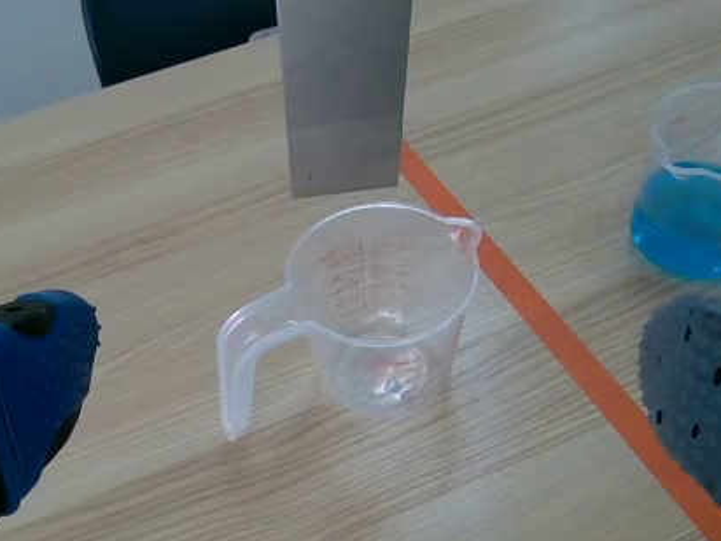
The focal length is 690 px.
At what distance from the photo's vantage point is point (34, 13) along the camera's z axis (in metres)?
0.958

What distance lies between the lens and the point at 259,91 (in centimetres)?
60.5

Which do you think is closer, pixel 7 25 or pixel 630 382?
pixel 630 382

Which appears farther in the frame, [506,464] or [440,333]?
[506,464]

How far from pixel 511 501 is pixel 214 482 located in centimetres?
15.3

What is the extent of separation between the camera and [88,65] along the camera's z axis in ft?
3.448

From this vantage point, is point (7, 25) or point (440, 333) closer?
point (440, 333)

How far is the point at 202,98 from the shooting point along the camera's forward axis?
60.3 centimetres

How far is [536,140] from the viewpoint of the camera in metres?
0.538

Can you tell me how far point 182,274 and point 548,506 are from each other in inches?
10.63

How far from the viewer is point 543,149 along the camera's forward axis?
53.1cm

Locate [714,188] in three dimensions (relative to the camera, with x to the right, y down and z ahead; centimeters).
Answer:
(18.3, -4.2, 37.7)

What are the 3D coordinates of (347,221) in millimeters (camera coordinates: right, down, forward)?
(-7, -25, 358)

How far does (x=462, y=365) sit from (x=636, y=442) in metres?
0.098

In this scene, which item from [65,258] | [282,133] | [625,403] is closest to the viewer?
[625,403]

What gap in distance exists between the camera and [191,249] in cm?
47.5

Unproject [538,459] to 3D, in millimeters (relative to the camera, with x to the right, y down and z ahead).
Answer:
(91, 98, 356)

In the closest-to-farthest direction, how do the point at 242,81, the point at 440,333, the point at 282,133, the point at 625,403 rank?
1. the point at 440,333
2. the point at 625,403
3. the point at 282,133
4. the point at 242,81

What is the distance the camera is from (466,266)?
1.131 ft

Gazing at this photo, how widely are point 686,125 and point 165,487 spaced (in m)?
0.370

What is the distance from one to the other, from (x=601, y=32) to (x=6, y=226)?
0.525 meters

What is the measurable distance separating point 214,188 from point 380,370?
24.7cm

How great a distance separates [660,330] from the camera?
0.110m
